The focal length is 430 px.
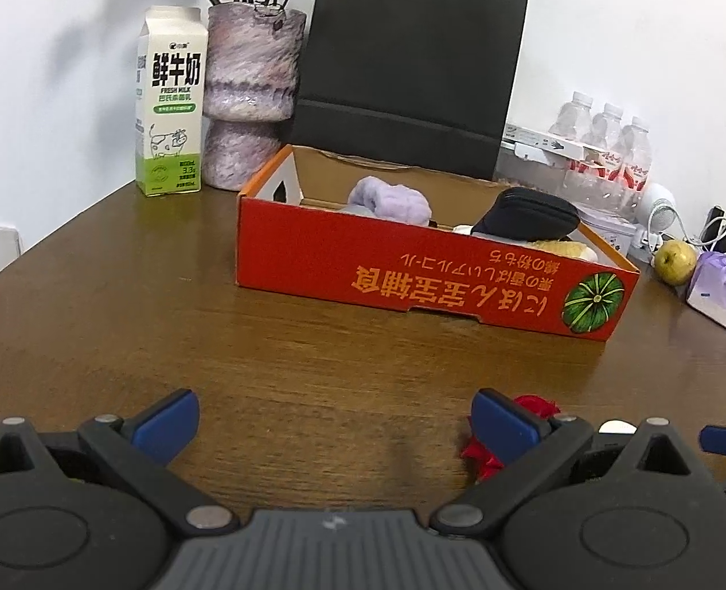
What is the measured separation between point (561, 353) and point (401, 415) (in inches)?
6.45

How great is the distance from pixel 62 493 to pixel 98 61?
0.719m

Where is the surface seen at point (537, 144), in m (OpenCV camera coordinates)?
(0.228, -0.192, 0.497)

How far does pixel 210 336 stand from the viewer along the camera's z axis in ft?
0.846

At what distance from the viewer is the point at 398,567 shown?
50 millimetres

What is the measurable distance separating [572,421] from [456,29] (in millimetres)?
483

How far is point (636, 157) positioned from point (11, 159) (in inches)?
43.63

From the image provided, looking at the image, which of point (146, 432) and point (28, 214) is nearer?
point (146, 432)

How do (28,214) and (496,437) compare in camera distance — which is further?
(28,214)

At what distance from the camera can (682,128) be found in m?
0.576

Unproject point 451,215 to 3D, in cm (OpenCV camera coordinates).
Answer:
(11.1, -9.8, 51.9)

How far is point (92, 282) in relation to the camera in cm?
28.2

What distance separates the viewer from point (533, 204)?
31.8cm

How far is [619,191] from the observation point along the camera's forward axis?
586mm

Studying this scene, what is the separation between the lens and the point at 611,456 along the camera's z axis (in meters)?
0.083

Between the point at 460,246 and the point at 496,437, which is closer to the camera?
the point at 496,437

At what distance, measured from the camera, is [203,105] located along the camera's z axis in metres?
0.449

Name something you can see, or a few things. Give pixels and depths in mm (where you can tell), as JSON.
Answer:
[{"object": "black paper bag", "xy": [407, 70], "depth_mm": 456}, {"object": "black pouch", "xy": [527, 213], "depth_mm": 322}, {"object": "milk carton", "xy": [172, 101], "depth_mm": 421}, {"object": "red cardboard box", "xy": [395, 276], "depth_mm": 308}, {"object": "lilac cloth", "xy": [387, 196], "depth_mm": 364}, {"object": "rose", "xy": [539, 409]}]
